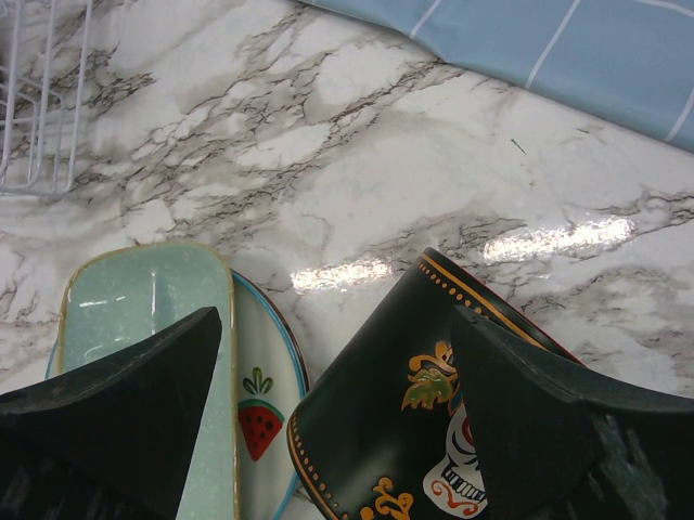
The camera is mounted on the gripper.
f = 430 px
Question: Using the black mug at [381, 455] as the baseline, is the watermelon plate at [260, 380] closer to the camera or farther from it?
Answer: Farther.

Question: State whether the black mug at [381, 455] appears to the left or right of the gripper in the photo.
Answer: Right.

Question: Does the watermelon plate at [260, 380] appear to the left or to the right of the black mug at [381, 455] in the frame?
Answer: Left.

